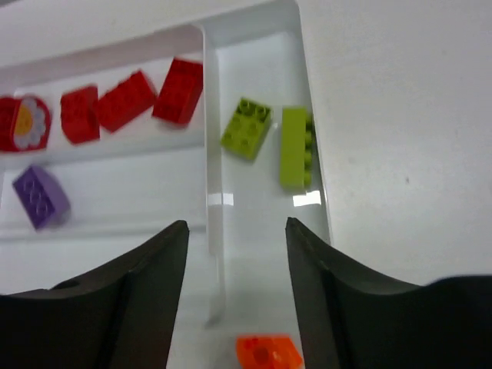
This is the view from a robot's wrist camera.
Input: Would swinging the camera left bring the white plastic tray at (151,174) closer to the middle of the image?
Output: yes
Input: If my eyes are on the yellow-green brick at (296,154) and I'm where the camera is, should I glance left or right to spot the red lego at (180,94)?
Output: left
Input: From the camera's view, does putting your hand on the left side of the red lego at (180,94) and pushing move the red lego at (180,94) toward the yellow-green brick at (296,154)?
Output: yes
Input: A scanner reads this picture one horizontal line at a time, beginning with the bottom line. Which of the red lego at (180,94) or the yellow-green brick at (296,154) does it reach first?
Output: the yellow-green brick
